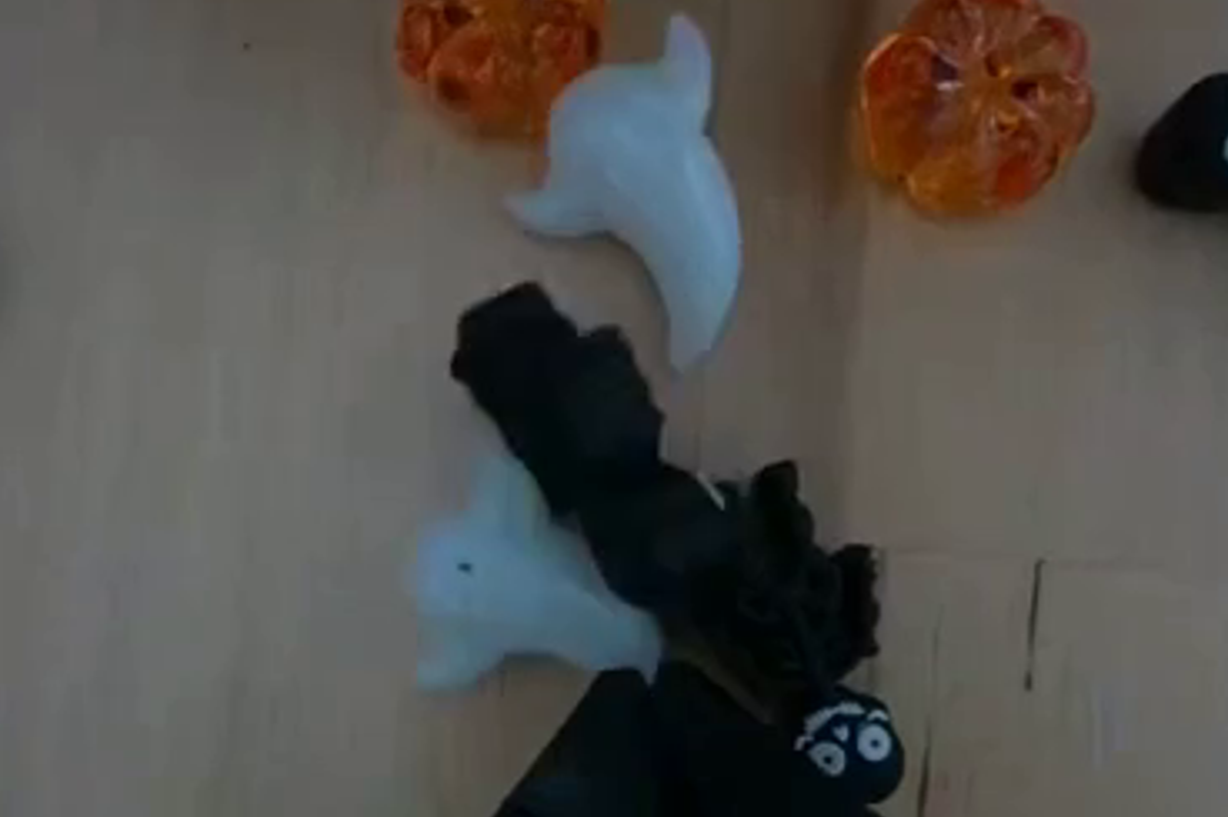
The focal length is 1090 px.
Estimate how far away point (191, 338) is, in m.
0.123
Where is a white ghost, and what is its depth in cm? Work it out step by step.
Location: (639, 185)
Endpoints: (569, 87), (739, 247)
Apparent size = sqrt((739 - 569)^2 + (247 - 87)^2) = 233 px
Real size: about 2.5 cm
Depth = focal length * real size / apparent size = 1090 * 2.5 / 233 = 11.7 cm
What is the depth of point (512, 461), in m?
0.118
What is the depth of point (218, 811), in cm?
11.8
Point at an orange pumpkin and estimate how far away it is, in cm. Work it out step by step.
Location: (972, 88)
Endpoints: (894, 181), (1057, 18)
Apparent size = sqrt((1057 - 894)^2 + (181 - 18)^2) = 231 px
Real size: about 2.3 cm
Depth = focal length * real size / apparent size = 1090 * 2.3 / 231 = 10.9 cm
